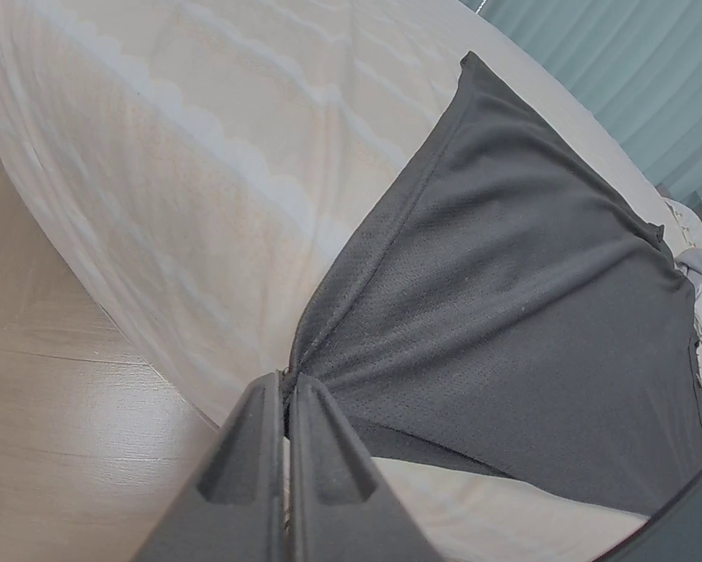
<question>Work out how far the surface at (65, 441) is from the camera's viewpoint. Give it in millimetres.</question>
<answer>approximately 309 millimetres</answer>
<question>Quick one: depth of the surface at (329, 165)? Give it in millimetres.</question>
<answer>approximately 142 millimetres</answer>
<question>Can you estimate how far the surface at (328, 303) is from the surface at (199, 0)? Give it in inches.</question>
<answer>approximately 9.2 inches</answer>
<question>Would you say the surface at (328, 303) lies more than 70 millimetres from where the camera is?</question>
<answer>yes</answer>
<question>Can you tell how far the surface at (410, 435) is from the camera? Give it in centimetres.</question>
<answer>approximately 13.0 centimetres</answer>
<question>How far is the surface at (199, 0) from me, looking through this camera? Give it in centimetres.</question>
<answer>approximately 15.2 centimetres</answer>
